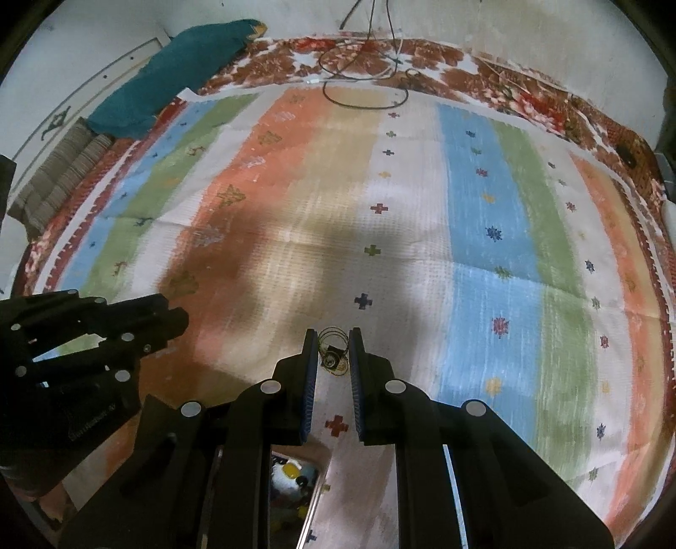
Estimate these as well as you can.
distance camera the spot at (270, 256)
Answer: That's 26.6 cm.
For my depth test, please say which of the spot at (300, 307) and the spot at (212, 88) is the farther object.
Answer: The spot at (212, 88) is the more distant one.
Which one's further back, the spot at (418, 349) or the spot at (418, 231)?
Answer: The spot at (418, 231) is deeper.
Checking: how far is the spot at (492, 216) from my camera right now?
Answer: Approximately 27.7 cm.
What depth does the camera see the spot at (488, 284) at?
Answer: Roughly 23.5 cm from the viewpoint.
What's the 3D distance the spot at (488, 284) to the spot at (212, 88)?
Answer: About 78.1 cm.
